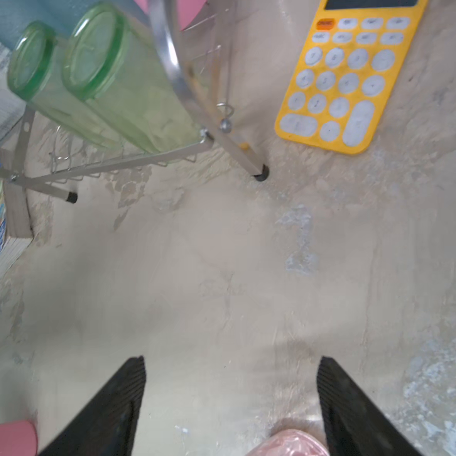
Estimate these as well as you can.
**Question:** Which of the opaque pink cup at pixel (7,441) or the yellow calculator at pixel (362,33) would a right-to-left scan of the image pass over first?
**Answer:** the yellow calculator

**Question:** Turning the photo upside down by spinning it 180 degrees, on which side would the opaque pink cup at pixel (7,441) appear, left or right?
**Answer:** right

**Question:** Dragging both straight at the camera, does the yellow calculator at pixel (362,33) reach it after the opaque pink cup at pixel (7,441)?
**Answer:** no

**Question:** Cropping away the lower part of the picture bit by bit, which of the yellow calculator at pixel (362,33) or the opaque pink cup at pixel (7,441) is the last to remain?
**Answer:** the yellow calculator

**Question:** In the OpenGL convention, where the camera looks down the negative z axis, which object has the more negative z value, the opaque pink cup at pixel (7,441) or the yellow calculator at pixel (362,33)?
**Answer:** the opaque pink cup

